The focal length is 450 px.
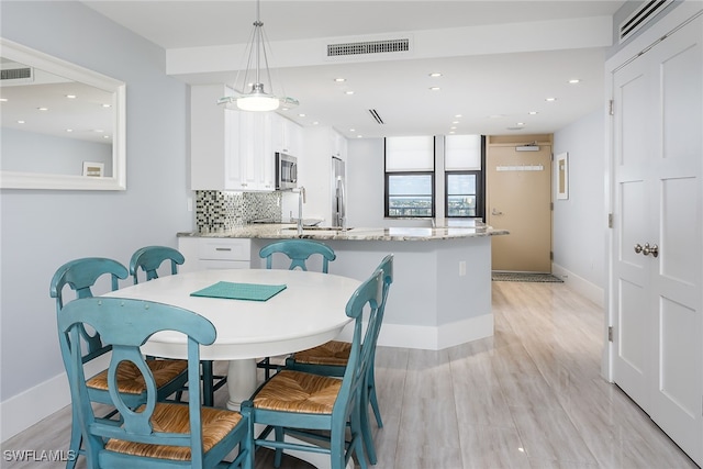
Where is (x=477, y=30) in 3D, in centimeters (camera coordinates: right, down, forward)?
(89, -145, 322)

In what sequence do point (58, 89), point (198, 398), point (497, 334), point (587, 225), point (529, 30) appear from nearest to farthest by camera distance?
point (198, 398) < point (58, 89) < point (529, 30) < point (497, 334) < point (587, 225)

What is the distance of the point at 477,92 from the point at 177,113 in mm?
2789

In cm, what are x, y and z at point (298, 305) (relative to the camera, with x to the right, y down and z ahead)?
(-22, 30, 191)

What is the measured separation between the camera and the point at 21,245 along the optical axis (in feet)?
8.16

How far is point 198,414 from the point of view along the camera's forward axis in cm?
131

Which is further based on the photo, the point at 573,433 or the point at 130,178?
the point at 130,178

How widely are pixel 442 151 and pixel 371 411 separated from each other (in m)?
5.78

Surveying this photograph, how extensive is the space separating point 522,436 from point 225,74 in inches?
132

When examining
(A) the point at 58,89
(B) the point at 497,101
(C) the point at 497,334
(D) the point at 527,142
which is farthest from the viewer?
(D) the point at 527,142

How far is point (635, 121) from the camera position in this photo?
105 inches

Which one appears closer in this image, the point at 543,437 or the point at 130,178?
the point at 543,437

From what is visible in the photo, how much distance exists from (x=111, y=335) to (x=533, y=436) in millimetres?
2017

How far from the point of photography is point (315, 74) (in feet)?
12.2

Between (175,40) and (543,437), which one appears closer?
(543,437)

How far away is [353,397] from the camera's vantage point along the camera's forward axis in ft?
5.64

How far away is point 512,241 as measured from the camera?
7488mm

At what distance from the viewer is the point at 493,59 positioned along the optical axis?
3367 mm

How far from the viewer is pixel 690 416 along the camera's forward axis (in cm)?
208

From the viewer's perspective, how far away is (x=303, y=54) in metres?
3.49

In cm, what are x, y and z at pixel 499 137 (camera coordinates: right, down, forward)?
(242, -158, 745)

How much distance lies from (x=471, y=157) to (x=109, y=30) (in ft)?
19.2

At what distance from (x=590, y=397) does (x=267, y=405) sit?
6.93ft
